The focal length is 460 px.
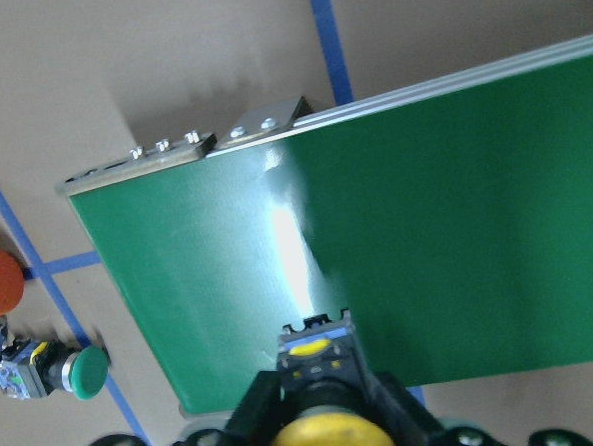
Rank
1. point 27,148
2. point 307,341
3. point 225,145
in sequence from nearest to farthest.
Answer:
point 307,341 → point 225,145 → point 27,148

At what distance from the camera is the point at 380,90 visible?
0.249 m

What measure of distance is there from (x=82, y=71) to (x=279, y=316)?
0.179 m

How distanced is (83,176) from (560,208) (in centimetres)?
21.8

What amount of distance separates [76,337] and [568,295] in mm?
338

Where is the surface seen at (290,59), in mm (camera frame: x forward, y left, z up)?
(249, 4, 88)

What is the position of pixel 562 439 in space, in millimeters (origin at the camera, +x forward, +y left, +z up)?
(105, -61, -49)

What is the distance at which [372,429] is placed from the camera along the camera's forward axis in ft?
0.385

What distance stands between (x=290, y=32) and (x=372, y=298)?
144mm

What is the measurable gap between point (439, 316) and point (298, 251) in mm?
76

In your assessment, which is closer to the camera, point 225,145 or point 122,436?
point 122,436

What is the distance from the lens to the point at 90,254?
32.4cm

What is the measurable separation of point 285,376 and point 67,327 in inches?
10.83

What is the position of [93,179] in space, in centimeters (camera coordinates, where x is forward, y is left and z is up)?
(21.7, 9.5, 2.0)

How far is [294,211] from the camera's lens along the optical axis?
0.211 meters

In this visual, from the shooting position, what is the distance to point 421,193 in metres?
0.200

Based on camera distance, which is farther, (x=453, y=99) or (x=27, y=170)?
(x=27, y=170)

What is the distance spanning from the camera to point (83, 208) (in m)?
0.224

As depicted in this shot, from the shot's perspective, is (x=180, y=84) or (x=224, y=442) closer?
(x=224, y=442)

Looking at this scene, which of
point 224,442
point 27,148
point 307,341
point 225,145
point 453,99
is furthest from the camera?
point 27,148

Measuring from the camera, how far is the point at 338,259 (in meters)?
0.219

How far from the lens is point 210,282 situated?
0.769ft

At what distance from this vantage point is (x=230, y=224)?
0.715 ft
